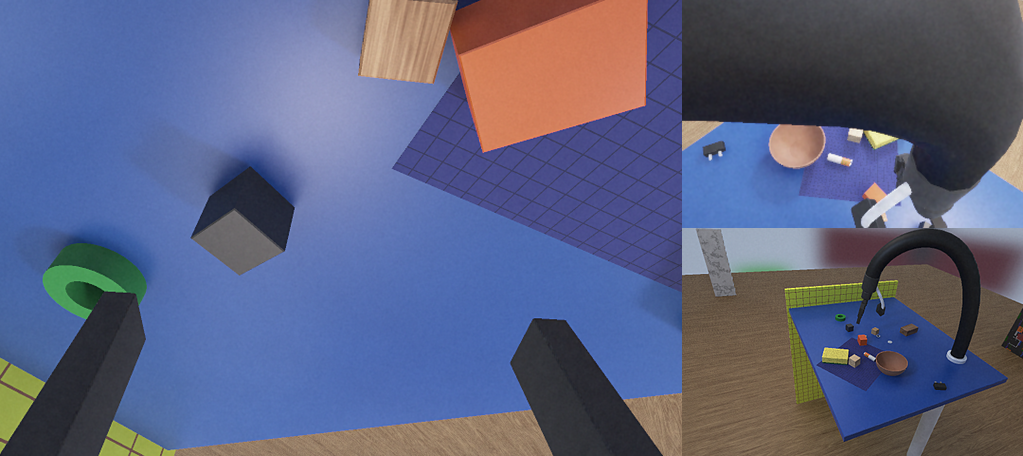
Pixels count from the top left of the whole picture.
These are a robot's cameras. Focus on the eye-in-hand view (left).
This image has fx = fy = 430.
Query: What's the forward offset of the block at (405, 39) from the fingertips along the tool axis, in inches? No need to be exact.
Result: 3 inches ahead.
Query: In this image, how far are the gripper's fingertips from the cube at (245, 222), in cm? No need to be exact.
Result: It's 10 centimetres.
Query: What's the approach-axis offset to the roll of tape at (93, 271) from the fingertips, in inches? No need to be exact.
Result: About 5 inches, forward only.
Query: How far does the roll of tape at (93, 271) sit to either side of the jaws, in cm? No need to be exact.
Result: Something like 13 centimetres left.
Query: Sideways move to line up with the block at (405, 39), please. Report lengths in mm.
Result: Roughly 26 millimetres right.
